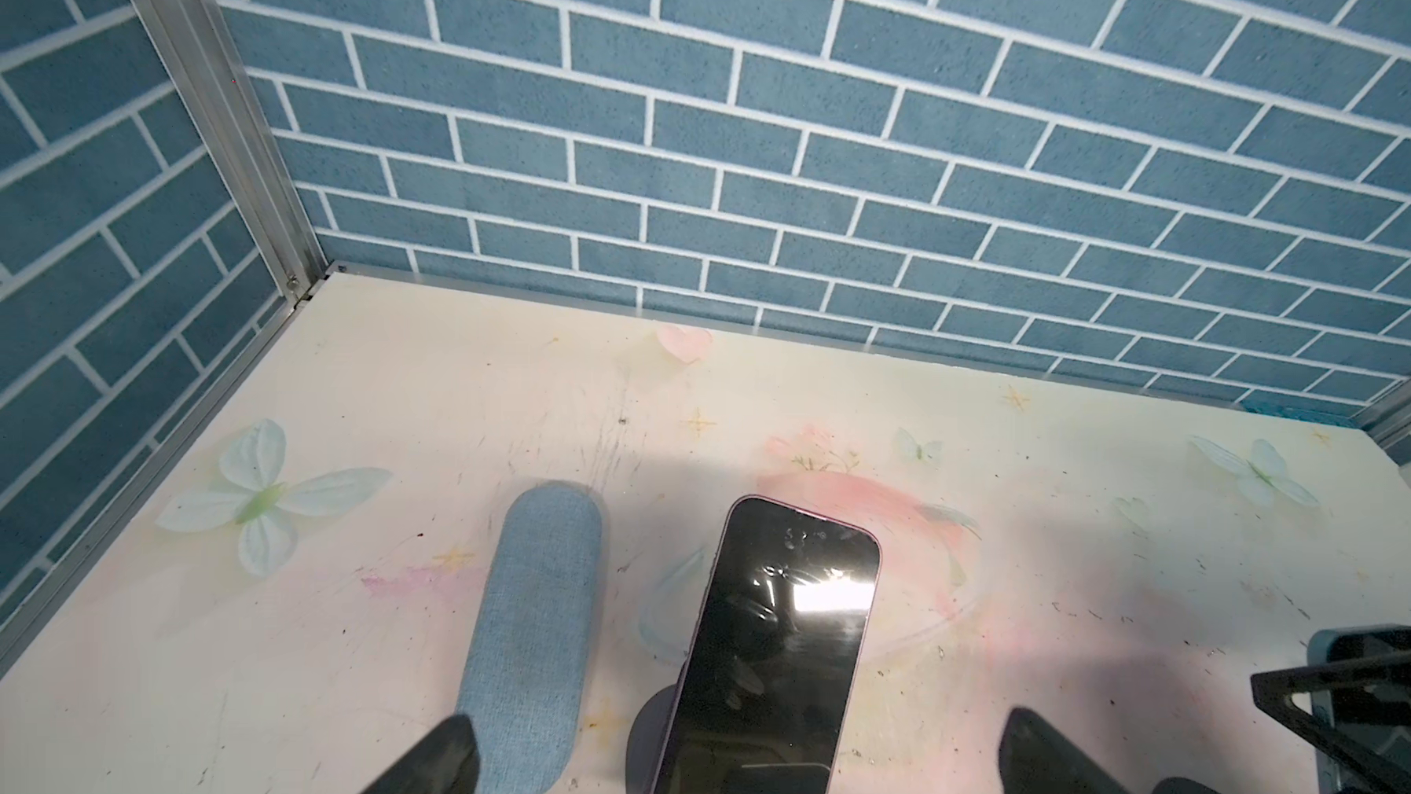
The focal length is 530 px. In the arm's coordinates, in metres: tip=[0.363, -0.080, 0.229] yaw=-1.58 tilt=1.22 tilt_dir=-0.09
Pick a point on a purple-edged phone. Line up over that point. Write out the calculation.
Purple-edged phone: at (775, 647)
Going straight down, the gripper lands: below the picture
Offset right in the picture ≈ 0.043 m
Offset up in the picture ≈ 0.063 m
Picture right, in the arm's axes = (cos(yaw), sin(yaw)) = (cos(-1.58), sin(-1.58)) = (-0.009, -1.000)
Picture up, in the arm's axes = (-sin(yaw), cos(yaw)) = (1.000, -0.009)
Move = offset right * picture right + offset up * picture up = 0.043 * (-0.009, -1.000) + 0.063 * (1.000, -0.009) = (0.063, -0.044) m
Goal = tip + move = (0.363, -0.080) + (0.063, -0.044) = (0.426, -0.124) m
Distance to move = sqrt(0.063^2 + (-0.044)^2) = 0.077 m
Lined up already (within 0.02 m)? 0.077 >= 0.02, so no
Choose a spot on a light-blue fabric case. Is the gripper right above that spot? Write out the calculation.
Light-blue fabric case: at (529, 639)
Going straight down, the gripper lands: below the picture
Offset right in the picture ≈ -0.069 m
Offset up in the picture ≈ 0.088 m
Picture right, in the arm's axes = (cos(yaw), sin(yaw)) = (cos(-1.58), sin(-1.58)) = (-0.009, -1.000)
Picture up, in the arm's axes = (-sin(yaw), cos(yaw)) = (1.000, -0.009)
Move = offset right * picture right + offset up * picture up = -0.069 * (-0.009, -1.000) + 0.088 * (1.000, -0.009) = (0.089, 0.068) m
Goal = tip + move = (0.363, -0.080) + (0.089, 0.068) = (0.452, -0.012) m
Distance to move = sqrt(0.089^2 + 0.068^2) = 0.112 m
Lined up (within 0.02 m)? 0.112 >= 0.02, so no
